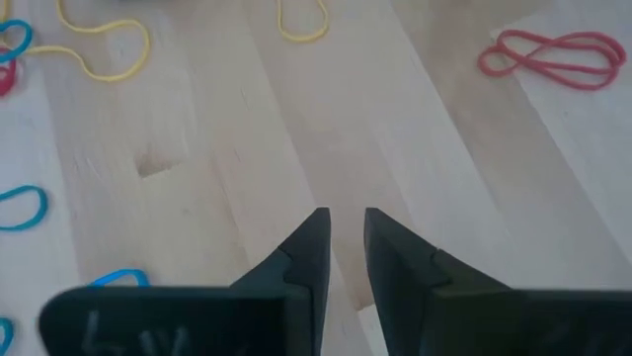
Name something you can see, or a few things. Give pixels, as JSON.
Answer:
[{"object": "red band", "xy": [551, 54]}]

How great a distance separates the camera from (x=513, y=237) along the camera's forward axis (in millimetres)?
172

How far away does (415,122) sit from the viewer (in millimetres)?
191

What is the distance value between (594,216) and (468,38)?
4.94 inches

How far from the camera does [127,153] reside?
0.20 m

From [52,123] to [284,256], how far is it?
0.713 feet

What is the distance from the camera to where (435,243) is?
0.17 metres

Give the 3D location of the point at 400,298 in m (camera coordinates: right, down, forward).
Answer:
(0.020, 0.029, 0.076)

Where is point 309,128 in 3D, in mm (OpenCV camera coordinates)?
(-3, -30, 194)

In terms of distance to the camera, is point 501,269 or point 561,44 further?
point 561,44

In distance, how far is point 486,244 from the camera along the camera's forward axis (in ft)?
0.56

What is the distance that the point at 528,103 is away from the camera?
18.9 centimetres

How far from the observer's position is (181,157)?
0.20 m

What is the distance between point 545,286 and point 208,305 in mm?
191

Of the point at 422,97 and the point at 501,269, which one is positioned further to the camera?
the point at 422,97

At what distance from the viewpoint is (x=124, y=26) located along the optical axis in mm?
220

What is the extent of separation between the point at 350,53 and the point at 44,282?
8.89 inches
